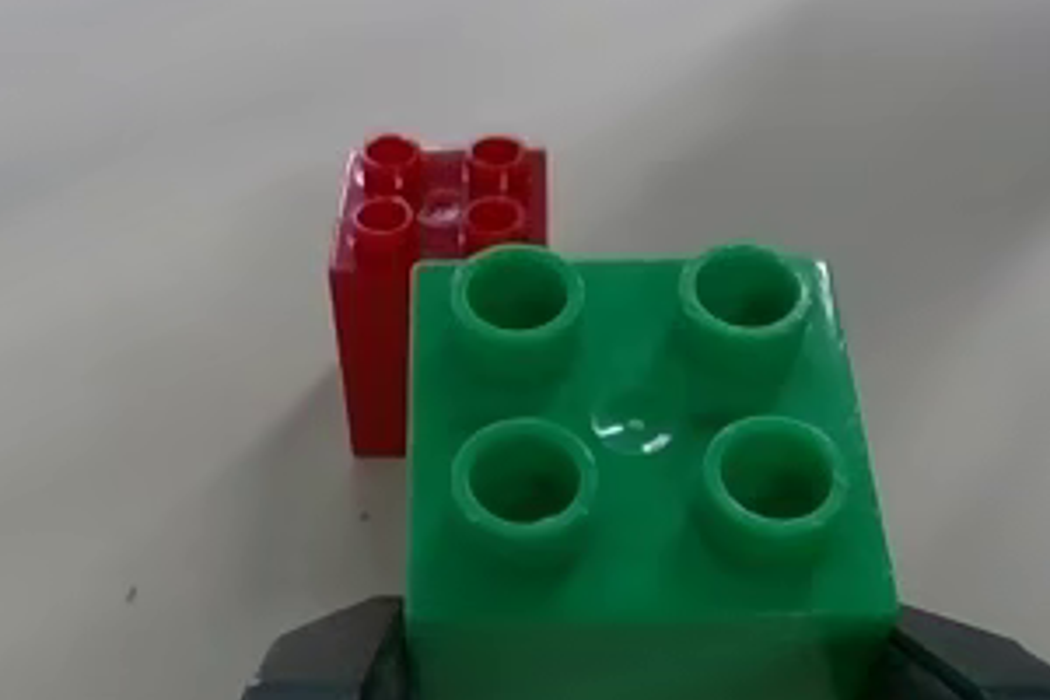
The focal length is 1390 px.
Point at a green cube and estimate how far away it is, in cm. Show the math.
Pixel: (638, 530)
Edge pixels: (411, 544), (887, 544)
Size in the image = 887 - 411 = 476 px
True size: about 3.2 cm
Depth = focal length * true size / size in the image = 1390 * 3.2 / 476 = 9.3 cm
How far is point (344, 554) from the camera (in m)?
0.209
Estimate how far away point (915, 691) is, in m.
0.086
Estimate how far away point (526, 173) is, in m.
0.208
